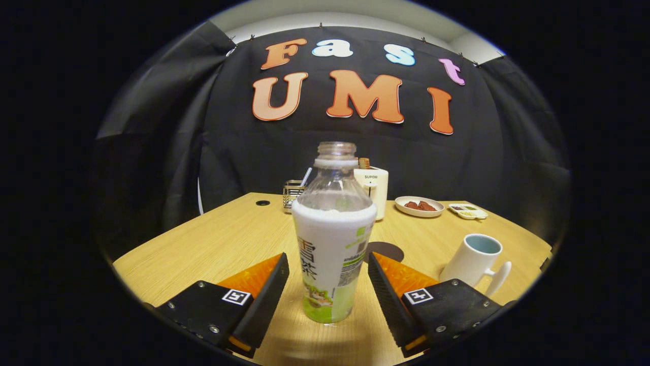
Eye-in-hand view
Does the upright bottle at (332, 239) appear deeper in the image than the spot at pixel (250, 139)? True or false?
false
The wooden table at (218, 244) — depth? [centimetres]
The depth is 27.4 centimetres.
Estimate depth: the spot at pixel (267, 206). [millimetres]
The depth is 552 millimetres.
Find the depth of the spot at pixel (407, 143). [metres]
0.662 metres or so.
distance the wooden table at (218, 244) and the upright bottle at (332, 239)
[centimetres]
About 31.1 centimetres, straight-line.
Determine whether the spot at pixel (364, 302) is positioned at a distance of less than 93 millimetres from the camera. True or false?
false
